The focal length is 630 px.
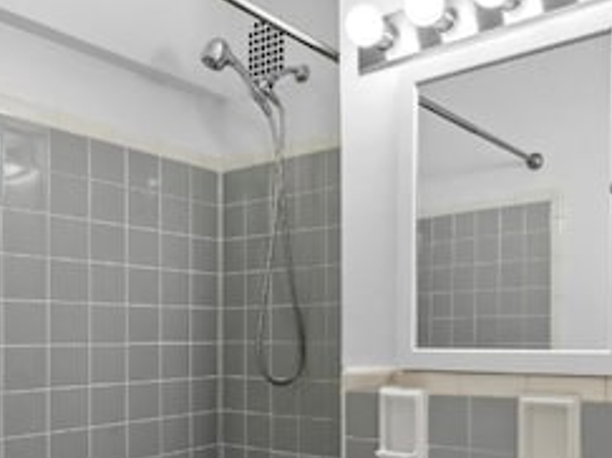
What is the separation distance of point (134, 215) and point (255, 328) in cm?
51

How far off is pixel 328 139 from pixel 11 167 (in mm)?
857

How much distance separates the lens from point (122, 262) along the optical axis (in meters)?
1.97

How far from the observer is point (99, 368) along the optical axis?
1877mm

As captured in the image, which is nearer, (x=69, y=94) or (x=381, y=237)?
(x=381, y=237)

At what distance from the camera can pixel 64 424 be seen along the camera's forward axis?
178 cm

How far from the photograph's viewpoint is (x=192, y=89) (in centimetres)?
224

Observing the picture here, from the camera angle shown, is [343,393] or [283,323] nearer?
[343,393]

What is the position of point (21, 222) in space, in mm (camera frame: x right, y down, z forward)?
(-721, 4, 1781)

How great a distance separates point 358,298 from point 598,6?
0.84 meters

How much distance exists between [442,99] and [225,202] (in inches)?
39.0

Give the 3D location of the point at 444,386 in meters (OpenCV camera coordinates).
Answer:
(0.33, 0.37, 1.39)

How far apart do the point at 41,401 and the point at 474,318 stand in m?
1.18

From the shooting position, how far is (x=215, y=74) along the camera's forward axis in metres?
2.26

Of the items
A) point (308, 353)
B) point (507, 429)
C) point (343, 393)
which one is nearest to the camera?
point (507, 429)

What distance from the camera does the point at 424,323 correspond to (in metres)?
1.45

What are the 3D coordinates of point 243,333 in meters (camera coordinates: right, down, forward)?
(-0.20, 0.37, 2.13)

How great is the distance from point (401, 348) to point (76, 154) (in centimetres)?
108

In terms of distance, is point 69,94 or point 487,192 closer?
point 487,192

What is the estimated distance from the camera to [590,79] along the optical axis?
4.11 feet

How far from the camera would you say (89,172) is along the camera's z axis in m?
1.94

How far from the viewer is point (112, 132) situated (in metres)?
2.01

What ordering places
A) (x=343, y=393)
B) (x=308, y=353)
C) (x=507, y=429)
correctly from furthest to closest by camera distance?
(x=308, y=353), (x=343, y=393), (x=507, y=429)
